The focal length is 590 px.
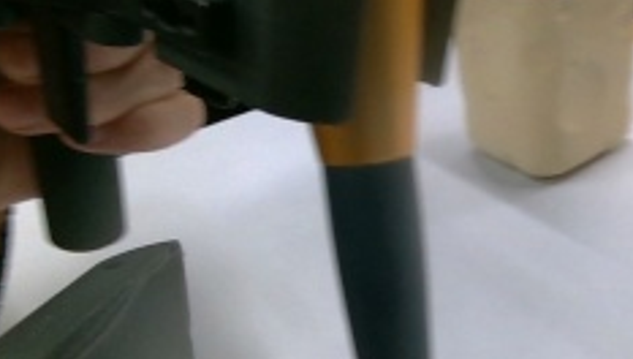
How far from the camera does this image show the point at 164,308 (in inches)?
3.82

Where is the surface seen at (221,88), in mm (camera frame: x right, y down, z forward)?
(-13, -13, 87)

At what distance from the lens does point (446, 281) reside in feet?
0.902

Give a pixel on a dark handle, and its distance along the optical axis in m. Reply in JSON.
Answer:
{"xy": [378, 295], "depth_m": 0.089}

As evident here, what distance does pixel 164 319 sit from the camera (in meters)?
0.097

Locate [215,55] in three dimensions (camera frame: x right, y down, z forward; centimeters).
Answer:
(-1.3, -1.7, 8.5)

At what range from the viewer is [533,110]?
30.2cm

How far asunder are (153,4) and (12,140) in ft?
0.439

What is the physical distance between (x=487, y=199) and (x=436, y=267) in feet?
0.202

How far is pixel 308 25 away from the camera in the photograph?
7.6 cm

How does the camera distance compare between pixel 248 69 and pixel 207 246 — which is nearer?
pixel 248 69

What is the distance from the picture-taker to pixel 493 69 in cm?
31.4

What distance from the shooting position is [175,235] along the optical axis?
1.245 ft

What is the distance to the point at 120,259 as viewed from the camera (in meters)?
0.099

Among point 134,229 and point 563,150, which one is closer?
point 563,150

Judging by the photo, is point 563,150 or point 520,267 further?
point 563,150

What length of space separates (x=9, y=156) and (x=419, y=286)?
16.0 centimetres
